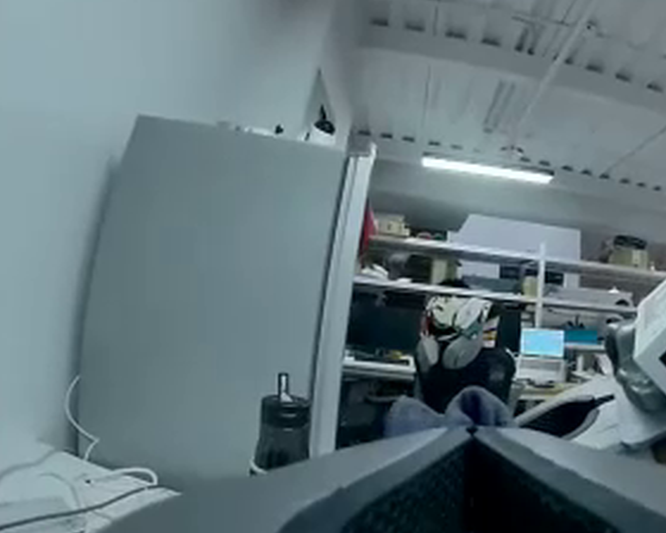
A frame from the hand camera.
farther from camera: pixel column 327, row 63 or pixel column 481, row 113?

Pixel column 481, row 113, by depth.

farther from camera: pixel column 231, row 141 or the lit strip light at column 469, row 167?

The lit strip light at column 469, row 167, by depth.

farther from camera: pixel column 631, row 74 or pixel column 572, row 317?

Pixel column 572, row 317, by depth.

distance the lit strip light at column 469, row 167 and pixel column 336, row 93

My estimate is 1.38 m.

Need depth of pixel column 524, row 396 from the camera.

Close to 2.02 m.

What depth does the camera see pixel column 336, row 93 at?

It's about 1.89 m away.

